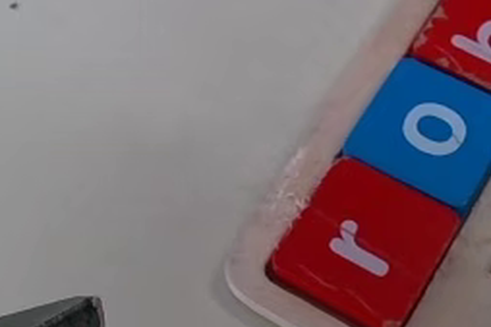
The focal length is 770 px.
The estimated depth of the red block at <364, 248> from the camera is 6.5 inches.
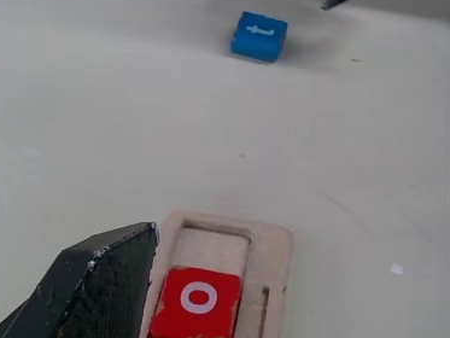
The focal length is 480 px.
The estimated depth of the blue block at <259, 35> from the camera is 11.6 inches.
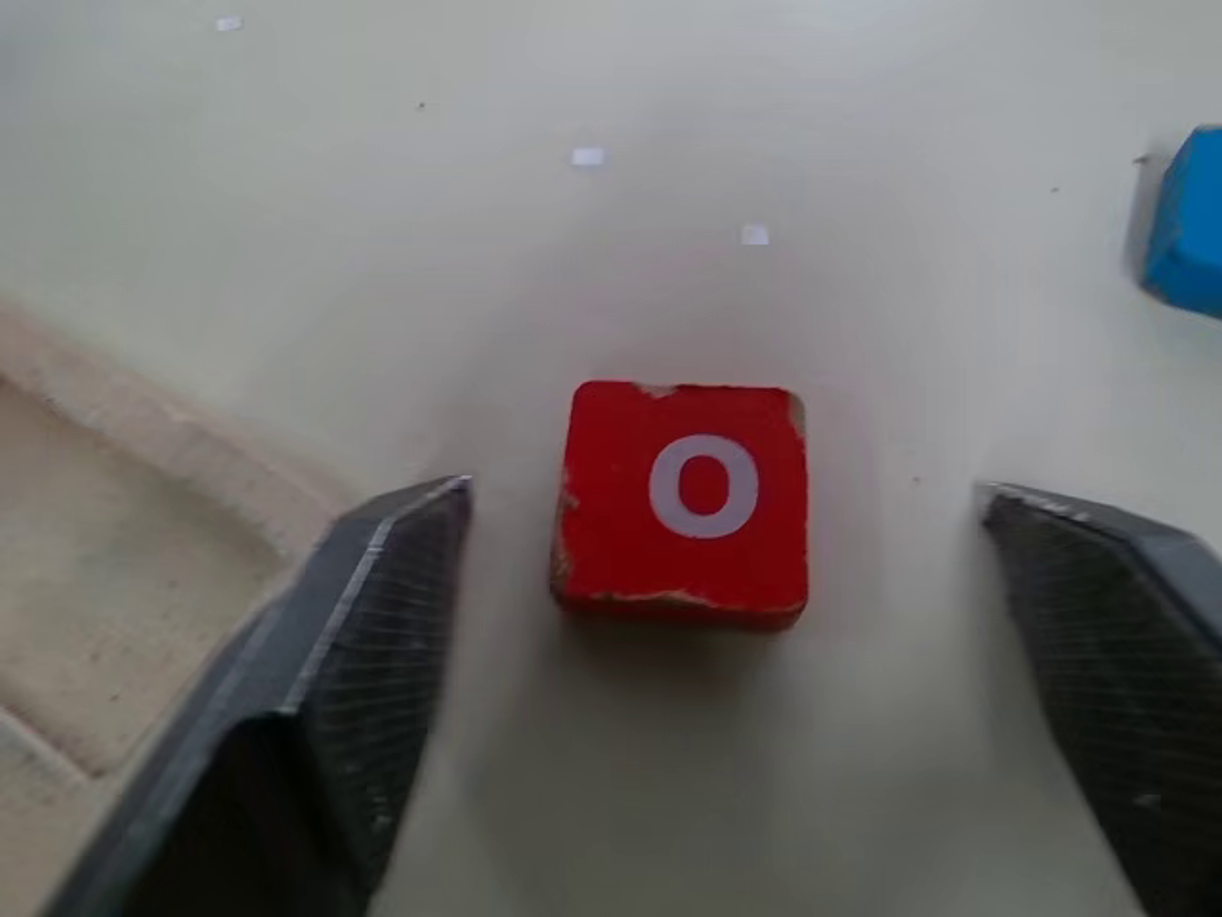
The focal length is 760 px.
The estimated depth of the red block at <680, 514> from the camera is 3.5 inches.
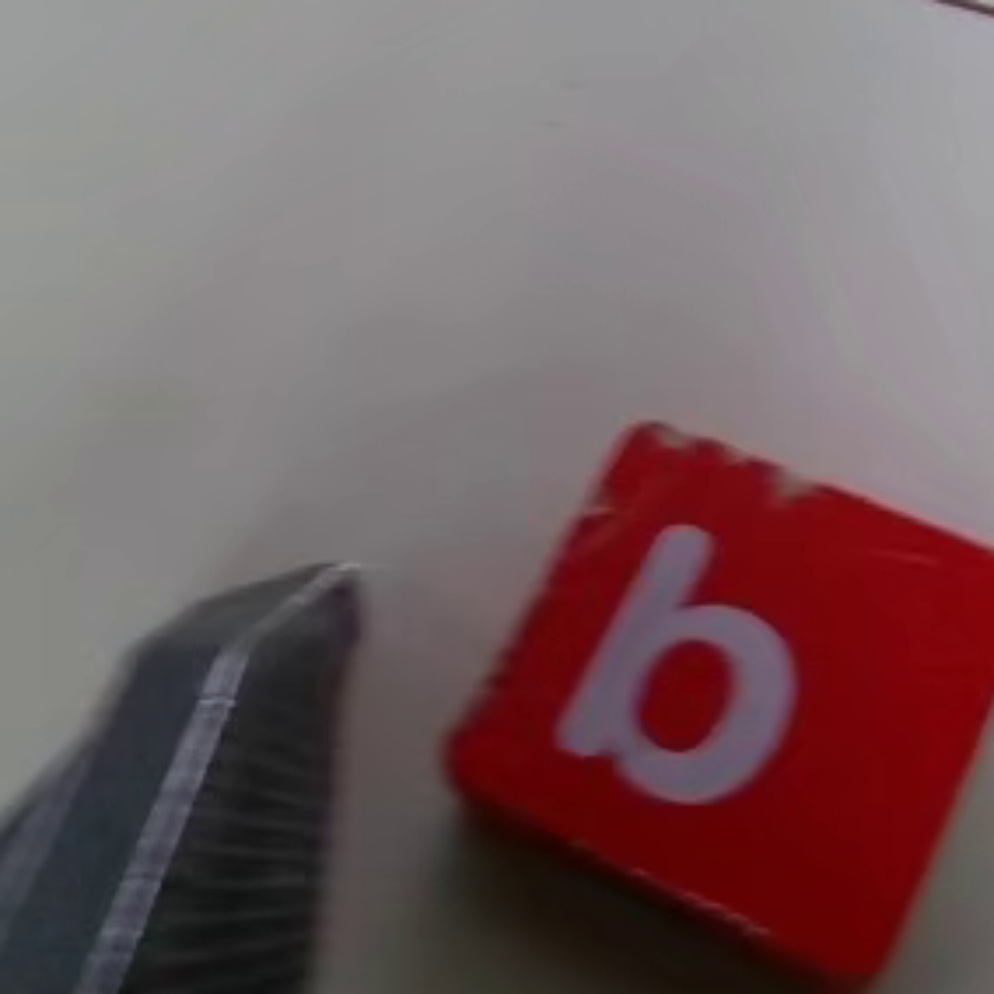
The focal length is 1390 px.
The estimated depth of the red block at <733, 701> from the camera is 3.4 inches.
